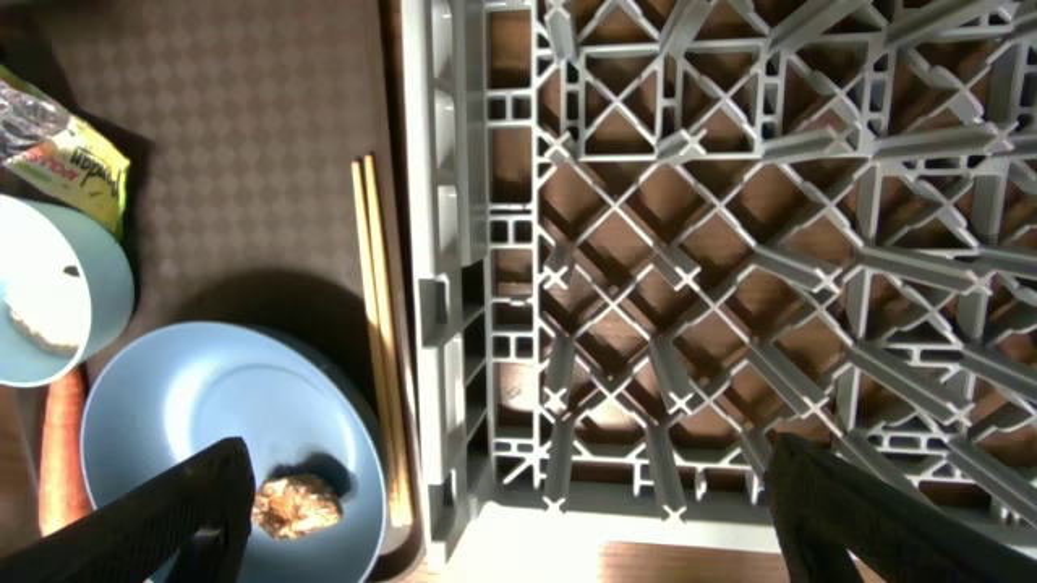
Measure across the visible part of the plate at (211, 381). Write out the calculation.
Real size ≈ 18.2 cm
Edge pixels: (81, 452), (376, 452)
Size in pixels = 376 - 81 = 295 px
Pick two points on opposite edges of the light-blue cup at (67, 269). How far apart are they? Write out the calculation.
Real size ≈ 10.7 cm
Edge pixels: (67, 209), (67, 371)
Size in pixels = 371 - 209 = 162 px
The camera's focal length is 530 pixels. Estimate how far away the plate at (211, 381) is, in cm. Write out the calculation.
Depth = focal length * real size / size in pixels = 530 * 18.2 / 295 = 32.7 cm
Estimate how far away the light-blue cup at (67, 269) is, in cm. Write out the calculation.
Depth = focal length * real size / size in pixels = 530 * 10.7 / 162 = 35.0 cm
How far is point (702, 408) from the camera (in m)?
0.292
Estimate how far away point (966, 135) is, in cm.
19.6
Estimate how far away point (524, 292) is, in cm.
31.0
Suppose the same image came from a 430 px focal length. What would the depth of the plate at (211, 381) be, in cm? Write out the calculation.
Depth = focal length * real size / size in pixels = 430 * 18.2 / 295 = 26.5 cm
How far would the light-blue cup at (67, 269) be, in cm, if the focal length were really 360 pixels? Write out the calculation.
Depth = focal length * real size / size in pixels = 360 * 10.7 / 162 = 23.8 cm
